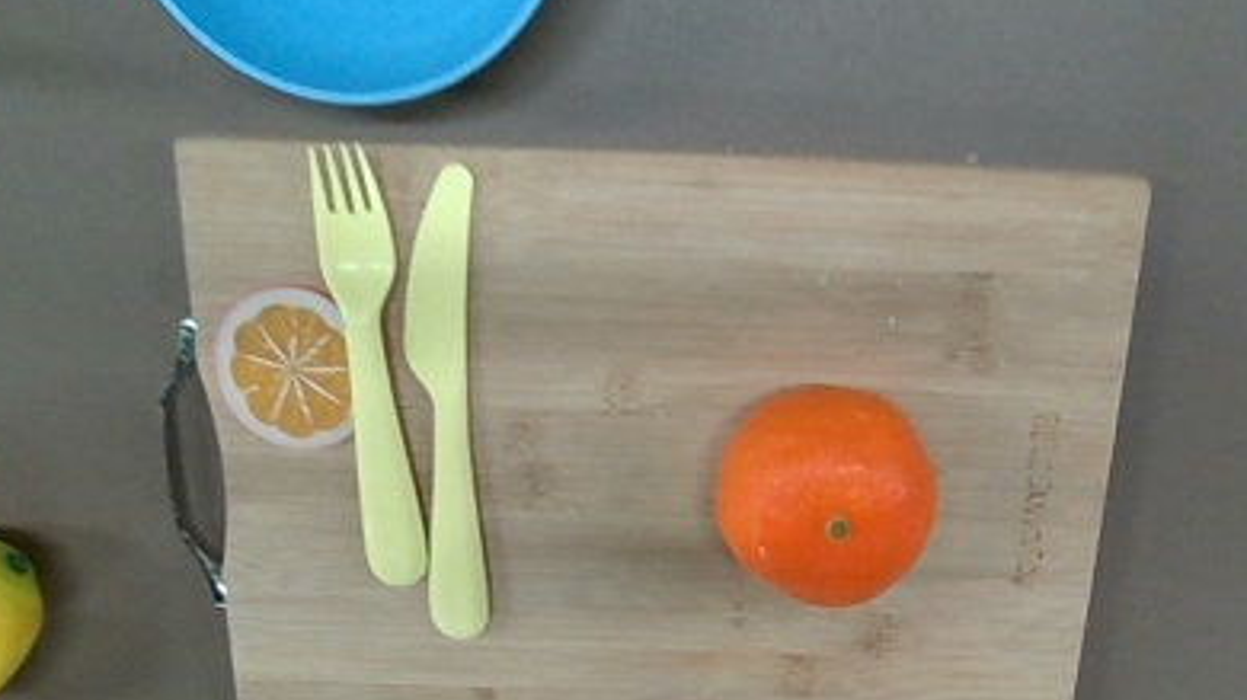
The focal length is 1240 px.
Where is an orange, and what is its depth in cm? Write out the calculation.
Position in the image: (826, 487)
Edge pixels: (826, 385), (826, 605)
Size in pixels = 605 - 385 = 220 px
True size: about 7.4 cm
Depth = focal length * true size / size in pixels = 1240 * 7.4 / 220 = 41.7 cm
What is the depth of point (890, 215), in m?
0.421
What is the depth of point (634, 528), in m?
0.461
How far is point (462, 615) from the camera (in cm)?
46.6
